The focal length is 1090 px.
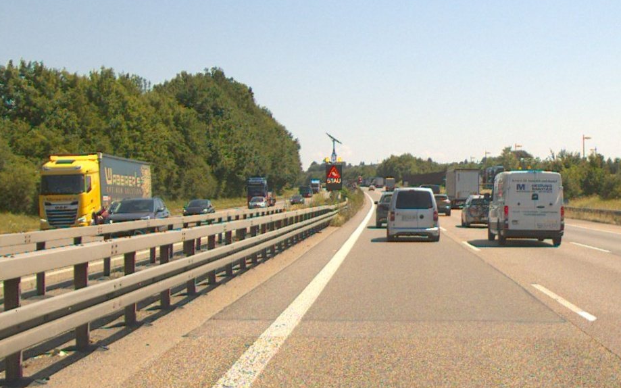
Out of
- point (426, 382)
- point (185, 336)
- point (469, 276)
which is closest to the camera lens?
point (426, 382)

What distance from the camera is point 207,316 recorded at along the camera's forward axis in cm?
1423

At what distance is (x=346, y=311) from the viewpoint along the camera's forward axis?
14.6m

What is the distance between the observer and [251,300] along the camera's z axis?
16.2 meters

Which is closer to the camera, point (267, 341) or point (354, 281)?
point (267, 341)

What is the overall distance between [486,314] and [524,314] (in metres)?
0.51

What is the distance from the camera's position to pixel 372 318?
542 inches

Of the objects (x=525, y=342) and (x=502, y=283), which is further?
(x=502, y=283)

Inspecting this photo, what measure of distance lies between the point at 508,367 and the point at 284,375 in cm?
207

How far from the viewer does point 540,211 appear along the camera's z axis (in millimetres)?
32823

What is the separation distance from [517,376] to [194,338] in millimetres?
3990

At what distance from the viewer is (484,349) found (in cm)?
1091

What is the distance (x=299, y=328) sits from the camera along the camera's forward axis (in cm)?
1278

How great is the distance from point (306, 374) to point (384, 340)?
7.92 ft

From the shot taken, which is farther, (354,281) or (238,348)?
(354,281)

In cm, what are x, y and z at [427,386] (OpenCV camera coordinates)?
(95, 150, 884)

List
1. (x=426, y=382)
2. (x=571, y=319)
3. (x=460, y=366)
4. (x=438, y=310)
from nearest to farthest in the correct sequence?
1. (x=426, y=382)
2. (x=460, y=366)
3. (x=571, y=319)
4. (x=438, y=310)

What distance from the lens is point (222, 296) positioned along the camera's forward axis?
55.7 ft

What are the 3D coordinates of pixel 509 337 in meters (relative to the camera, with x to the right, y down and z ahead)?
(2.19, 1.52, 11.92)

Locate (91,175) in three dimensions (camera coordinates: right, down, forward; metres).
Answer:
(-11.46, -0.91, 58.82)

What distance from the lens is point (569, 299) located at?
1626 cm

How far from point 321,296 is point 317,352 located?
6.04 metres

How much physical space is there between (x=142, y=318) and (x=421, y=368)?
5.09 metres
